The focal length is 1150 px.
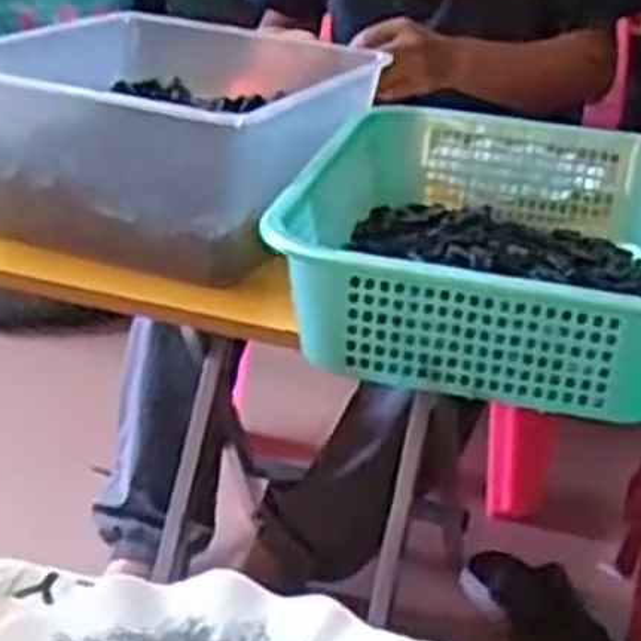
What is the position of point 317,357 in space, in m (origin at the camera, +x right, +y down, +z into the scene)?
(-0.002, 0.024, 0.761)

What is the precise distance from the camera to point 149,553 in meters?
1.235

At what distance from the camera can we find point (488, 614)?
1.342 metres

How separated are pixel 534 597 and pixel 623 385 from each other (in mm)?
699

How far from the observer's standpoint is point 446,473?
145.8 centimetres

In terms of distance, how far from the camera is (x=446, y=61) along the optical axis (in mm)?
1212

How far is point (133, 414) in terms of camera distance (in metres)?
1.254

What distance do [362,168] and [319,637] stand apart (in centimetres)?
60.5

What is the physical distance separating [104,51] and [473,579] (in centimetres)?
72.6

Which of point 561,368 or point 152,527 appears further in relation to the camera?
point 152,527

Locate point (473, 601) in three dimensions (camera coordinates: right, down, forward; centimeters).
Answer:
(17.7, 32.3, 134.5)

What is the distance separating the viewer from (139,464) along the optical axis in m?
1.238

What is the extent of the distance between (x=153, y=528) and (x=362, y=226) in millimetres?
468

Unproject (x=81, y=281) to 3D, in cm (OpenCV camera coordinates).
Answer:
(-18.2, -3.0, 87.7)

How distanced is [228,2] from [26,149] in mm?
988

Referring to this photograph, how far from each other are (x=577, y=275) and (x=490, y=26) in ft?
2.006

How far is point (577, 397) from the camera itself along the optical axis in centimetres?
72.9

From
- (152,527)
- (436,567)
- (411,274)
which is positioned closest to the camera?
(411,274)

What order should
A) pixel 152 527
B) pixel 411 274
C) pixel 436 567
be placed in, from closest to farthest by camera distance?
1. pixel 411 274
2. pixel 152 527
3. pixel 436 567

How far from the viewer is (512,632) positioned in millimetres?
1338

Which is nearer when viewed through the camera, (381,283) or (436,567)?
(381,283)

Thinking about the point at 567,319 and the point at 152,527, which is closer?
the point at 567,319

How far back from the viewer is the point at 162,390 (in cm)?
120.0
